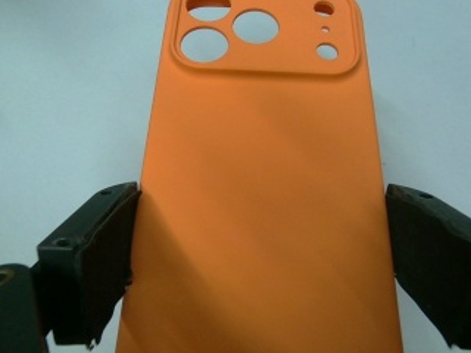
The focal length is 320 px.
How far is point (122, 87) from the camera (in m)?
0.192
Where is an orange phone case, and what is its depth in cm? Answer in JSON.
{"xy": [264, 264], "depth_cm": 7.9}
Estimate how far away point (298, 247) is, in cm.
8.0
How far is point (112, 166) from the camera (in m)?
0.173
